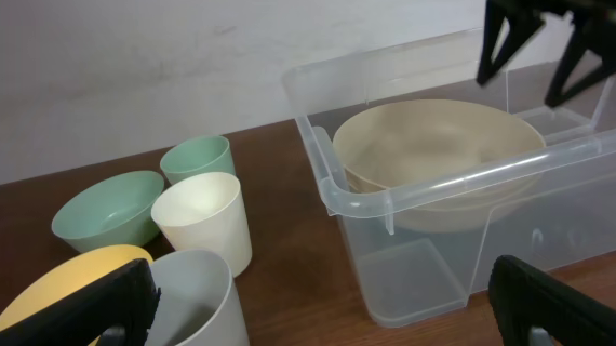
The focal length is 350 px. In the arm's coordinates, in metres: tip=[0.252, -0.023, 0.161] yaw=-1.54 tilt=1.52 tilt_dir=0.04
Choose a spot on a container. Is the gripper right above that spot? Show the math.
Container: at (590, 209)
Where the gripper would land: below the picture
Gap right in the picture ≈ 0.169 m
Gap up in the picture ≈ 0.125 m
Picture right, in the arm's axes = (cos(yaw), sin(yaw)) = (cos(-1.54), sin(-1.54)) = (0.031, -1.000)
Picture up, in the arm's axes = (-sin(yaw), cos(yaw)) = (1.000, 0.031)
Move = gap right * picture right + gap up * picture up = 0.169 * (0.031, -1.000) + 0.125 * (1.000, 0.031) = (0.130, -0.165) m
New position = tip + move = (0.252, -0.023) + (0.130, -0.165) = (0.382, -0.188) m
Length of the move = sqrt(0.130^2 + (-0.165)^2) = 0.210 m
Lined up (within 0.02 m)? 0.210 >= 0.02, so no
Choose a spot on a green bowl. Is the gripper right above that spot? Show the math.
Green bowl: at (103, 220)
Where the gripper would land: below the picture
Gap right in the picture ≈ -0.308 m
Gap up in the picture ≈ 0.270 m
Picture right, in the arm's axes = (cos(yaw), sin(yaw)) = (cos(-1.54), sin(-1.54)) = (0.031, -1.000)
Picture up, in the arm's axes = (-sin(yaw), cos(yaw)) = (1.000, 0.031)
Move = gap right * picture right + gap up * picture up = -0.308 * (0.031, -1.000) + 0.270 * (1.000, 0.031) = (0.260, 0.316) m
New position = tip + move = (0.252, -0.023) + (0.260, 0.316) = (0.512, 0.293) m
Length of the move = sqrt(0.260^2 + 0.316^2) = 0.409 m
Lined up (within 0.02 m)? 0.409 >= 0.02, so no
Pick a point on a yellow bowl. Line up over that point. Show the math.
Yellow bowl: at (93, 264)
Where the gripper would land: below the picture
Gap right in the picture ≈ -0.234 m
Gap up in the picture ≈ 0.158 m
Picture right, in the arm's axes = (cos(yaw), sin(yaw)) = (cos(-1.54), sin(-1.54)) = (0.031, -1.000)
Picture up, in the arm's axes = (-sin(yaw), cos(yaw)) = (1.000, 0.031)
Move = gap right * picture right + gap up * picture up = -0.234 * (0.031, -1.000) + 0.158 * (1.000, 0.031) = (0.151, 0.239) m
New position = tip + move = (0.252, -0.023) + (0.151, 0.239) = (0.403, 0.216) m
Length of the move = sqrt(0.151^2 + 0.239^2) = 0.283 m
Lined up already (within 0.02 m)? 0.283 >= 0.02, so no
